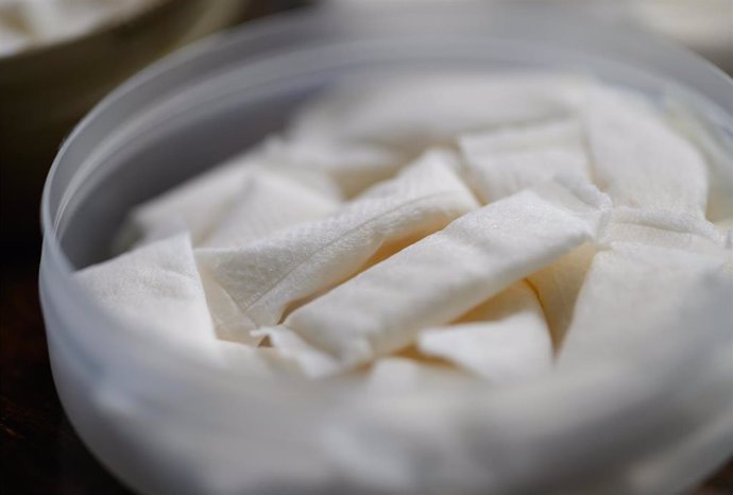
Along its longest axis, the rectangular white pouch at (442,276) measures 3.1 centimetres.
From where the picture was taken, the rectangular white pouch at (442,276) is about 11.9 centimetres away.
